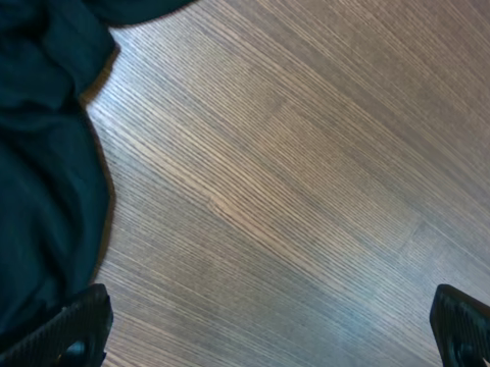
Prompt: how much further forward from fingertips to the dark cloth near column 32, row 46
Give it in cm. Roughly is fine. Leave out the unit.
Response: 14

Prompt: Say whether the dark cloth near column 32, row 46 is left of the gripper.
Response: Yes.

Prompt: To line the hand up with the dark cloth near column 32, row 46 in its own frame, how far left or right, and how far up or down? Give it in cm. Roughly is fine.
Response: left: 14, then up: 6

